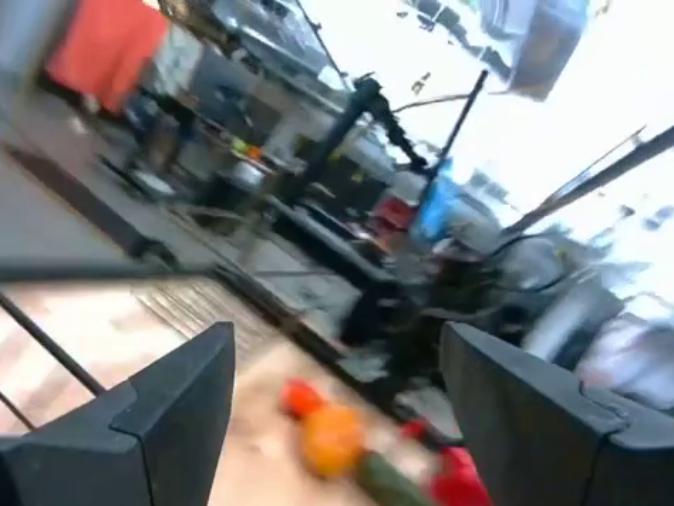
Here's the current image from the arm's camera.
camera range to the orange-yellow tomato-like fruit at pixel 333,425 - 48.3 centimetres
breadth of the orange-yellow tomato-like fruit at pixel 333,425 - 6.5 centimetres
